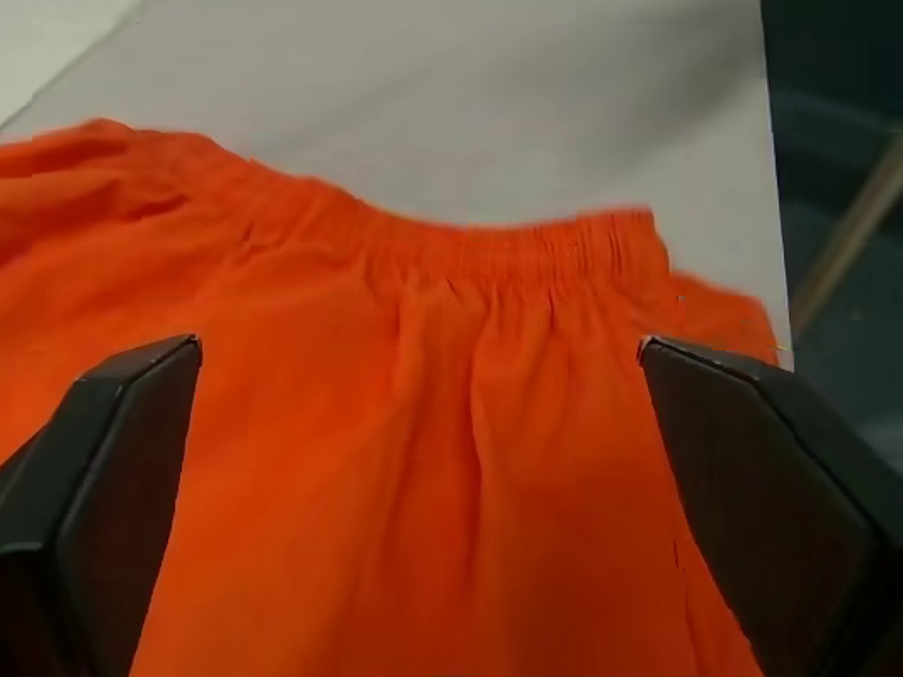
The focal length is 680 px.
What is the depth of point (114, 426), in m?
0.072
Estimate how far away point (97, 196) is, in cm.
25.6
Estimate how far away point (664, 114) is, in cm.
31.8
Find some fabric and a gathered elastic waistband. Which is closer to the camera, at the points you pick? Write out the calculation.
Fabric: pixel (429, 502), depth ≈ 19.4 cm
Gathered elastic waistband: pixel (278, 204), depth ≈ 26.3 cm
Comparison: 19.4 < 26.3
Closer: fabric
